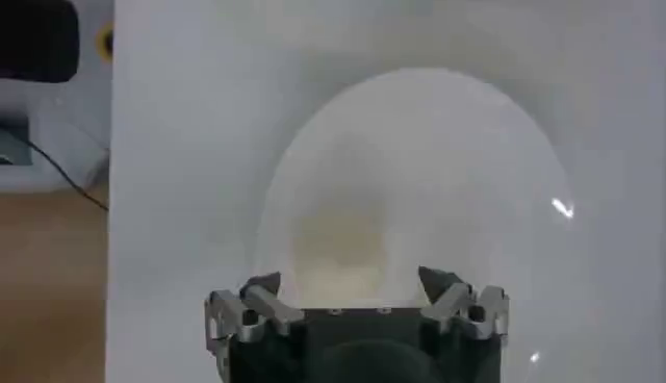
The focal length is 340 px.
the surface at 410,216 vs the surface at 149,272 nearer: The surface at 149,272.
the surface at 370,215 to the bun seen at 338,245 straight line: 4 centimetres.
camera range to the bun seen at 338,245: 30 centimetres.
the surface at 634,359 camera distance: 39 centimetres.
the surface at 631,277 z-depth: 39 centimetres.
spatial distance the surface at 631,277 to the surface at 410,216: 29 centimetres.
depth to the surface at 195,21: 27 centimetres.
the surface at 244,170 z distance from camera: 28 centimetres.
